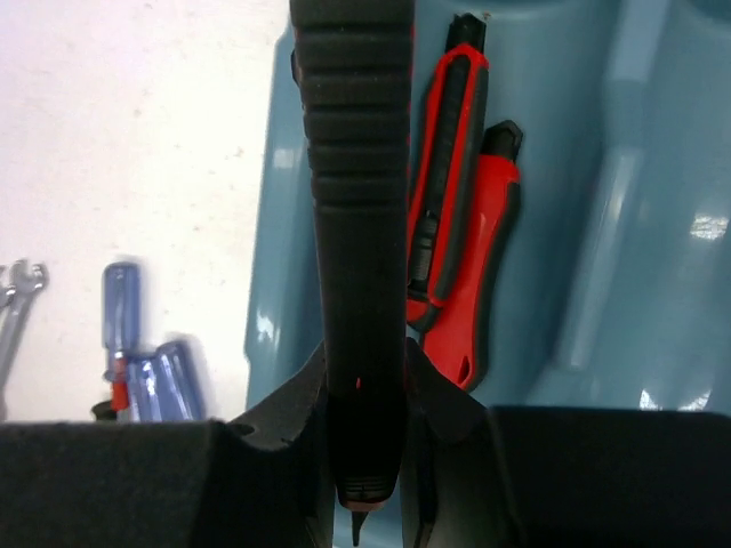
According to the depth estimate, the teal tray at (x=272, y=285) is 19 centimetres from the camera.
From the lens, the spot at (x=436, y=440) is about 7 centimetres away.
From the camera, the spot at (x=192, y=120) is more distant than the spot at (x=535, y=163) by 5 centimetres.
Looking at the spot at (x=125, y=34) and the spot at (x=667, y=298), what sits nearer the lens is the spot at (x=667, y=298).
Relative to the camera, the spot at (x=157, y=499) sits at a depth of 3 centimetres.
